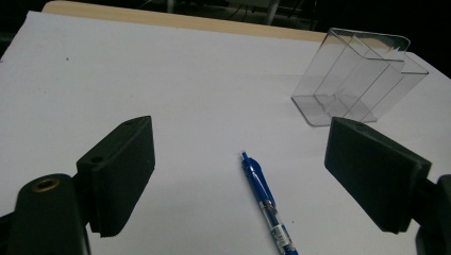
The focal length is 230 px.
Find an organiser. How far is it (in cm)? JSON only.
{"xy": [357, 77], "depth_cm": 23.8}
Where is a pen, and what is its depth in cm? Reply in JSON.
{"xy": [266, 204], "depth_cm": 19.8}
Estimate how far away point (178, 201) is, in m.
0.189
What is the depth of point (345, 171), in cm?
9.6
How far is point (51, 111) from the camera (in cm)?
21.7
